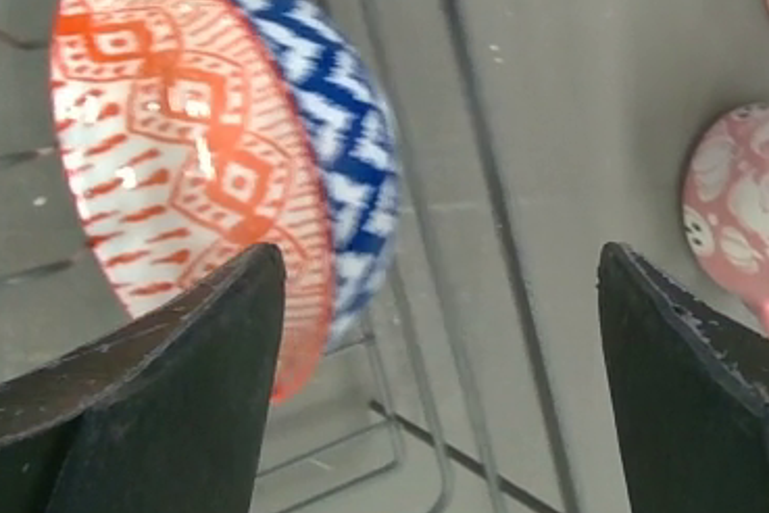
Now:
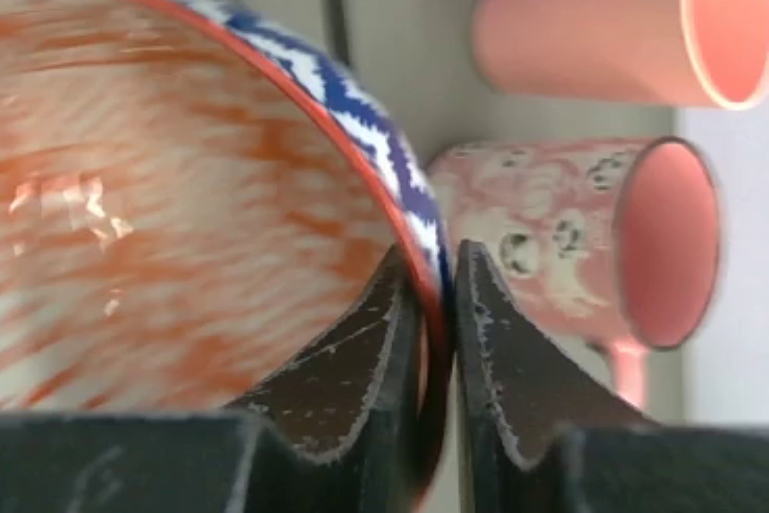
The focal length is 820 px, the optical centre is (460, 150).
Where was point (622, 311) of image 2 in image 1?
out of view
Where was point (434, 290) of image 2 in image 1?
on the gripper
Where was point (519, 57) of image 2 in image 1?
out of view
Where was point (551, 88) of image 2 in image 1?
out of view
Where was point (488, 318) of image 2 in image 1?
on the gripper
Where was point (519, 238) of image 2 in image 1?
out of view
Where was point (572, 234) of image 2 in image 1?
out of view
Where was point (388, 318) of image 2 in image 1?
on the gripper
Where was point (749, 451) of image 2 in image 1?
on the gripper
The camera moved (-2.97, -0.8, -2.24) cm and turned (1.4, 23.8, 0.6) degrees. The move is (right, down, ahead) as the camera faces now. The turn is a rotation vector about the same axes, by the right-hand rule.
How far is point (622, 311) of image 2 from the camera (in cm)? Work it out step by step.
In image 1: out of view, so can't triangulate
Depth ~ 30.8 cm
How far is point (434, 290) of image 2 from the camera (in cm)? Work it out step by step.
In image 1: it moves with the camera, so can't triangulate
Depth ~ 11.6 cm
